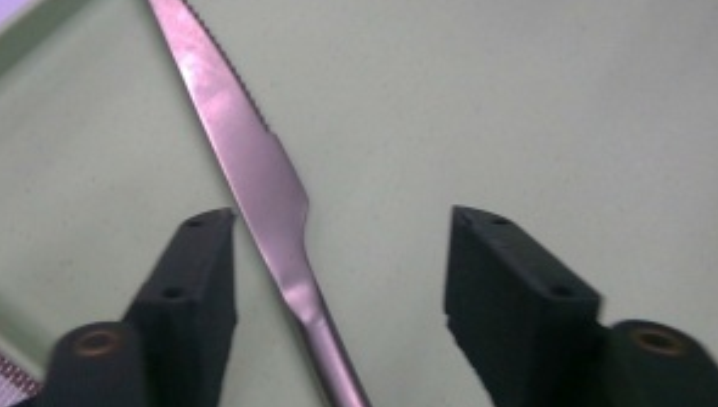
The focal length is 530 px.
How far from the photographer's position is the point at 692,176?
225 mm

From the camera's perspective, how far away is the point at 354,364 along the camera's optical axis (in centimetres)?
16.1

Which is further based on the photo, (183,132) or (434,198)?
(434,198)

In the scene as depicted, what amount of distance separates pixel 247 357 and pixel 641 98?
0.614 feet

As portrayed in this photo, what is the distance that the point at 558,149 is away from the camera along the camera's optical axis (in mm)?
207

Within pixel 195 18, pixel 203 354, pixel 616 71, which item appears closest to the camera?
pixel 203 354

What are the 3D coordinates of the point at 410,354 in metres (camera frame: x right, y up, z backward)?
(0.016, -0.047, -0.167)

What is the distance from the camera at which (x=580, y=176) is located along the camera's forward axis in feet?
0.680

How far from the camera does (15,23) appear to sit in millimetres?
147

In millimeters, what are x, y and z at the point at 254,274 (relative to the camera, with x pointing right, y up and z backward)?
(-32, -22, -159)

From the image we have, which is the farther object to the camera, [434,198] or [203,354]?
[434,198]

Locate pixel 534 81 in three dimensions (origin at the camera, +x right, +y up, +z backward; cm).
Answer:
(6.7, 4.7, -21.4)

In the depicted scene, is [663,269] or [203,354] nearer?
[203,354]

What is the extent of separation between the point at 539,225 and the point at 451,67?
0.066 m

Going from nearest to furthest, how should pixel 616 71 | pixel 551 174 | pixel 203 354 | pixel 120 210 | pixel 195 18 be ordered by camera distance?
pixel 203 354 → pixel 120 210 → pixel 195 18 → pixel 551 174 → pixel 616 71

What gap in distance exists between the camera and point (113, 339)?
66 mm

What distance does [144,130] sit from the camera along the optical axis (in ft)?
0.526

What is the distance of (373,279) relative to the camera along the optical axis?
0.170 metres

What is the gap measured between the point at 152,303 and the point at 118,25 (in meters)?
0.131

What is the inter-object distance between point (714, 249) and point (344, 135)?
15.2 centimetres

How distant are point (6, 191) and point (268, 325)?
8.6cm

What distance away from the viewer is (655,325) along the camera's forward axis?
0.075 meters

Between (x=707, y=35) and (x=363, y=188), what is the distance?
0.599 ft
